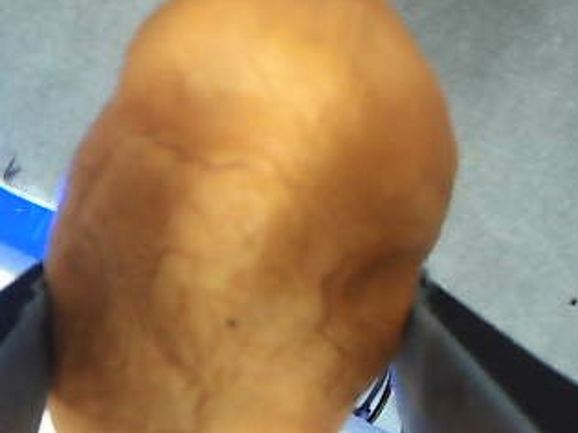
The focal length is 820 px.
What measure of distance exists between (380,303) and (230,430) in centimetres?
2.6

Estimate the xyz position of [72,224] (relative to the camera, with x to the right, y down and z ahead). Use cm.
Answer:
(-3.0, 0.1, 11.3)

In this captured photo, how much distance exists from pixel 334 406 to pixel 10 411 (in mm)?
43

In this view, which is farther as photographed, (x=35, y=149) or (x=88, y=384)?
(x=35, y=149)

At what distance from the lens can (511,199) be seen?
0.305 m

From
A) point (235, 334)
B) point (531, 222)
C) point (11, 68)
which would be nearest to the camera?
point (235, 334)

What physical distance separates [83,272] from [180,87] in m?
0.029

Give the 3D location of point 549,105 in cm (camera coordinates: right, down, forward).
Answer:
(9.2, -4.0, 29.7)

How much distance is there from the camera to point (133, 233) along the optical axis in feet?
0.353

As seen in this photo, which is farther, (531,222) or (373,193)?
(531,222)

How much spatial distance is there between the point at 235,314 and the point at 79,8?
0.205 metres

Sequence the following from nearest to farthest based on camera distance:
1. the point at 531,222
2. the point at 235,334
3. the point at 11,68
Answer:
the point at 235,334 < the point at 11,68 < the point at 531,222

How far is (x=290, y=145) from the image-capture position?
4.06 inches

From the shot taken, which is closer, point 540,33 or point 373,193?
point 373,193

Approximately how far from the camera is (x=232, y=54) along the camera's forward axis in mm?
104

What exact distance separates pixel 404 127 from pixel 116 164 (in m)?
0.038

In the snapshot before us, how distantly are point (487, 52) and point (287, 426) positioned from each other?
8.22 inches

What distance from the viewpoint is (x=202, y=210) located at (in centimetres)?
10.4

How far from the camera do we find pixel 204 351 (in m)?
0.108

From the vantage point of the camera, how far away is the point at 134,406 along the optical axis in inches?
4.47

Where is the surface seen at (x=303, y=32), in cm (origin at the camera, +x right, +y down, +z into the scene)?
(0.2, -2.4, 10.5)

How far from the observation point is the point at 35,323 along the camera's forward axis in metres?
0.112

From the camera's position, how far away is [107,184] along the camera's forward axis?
109 millimetres
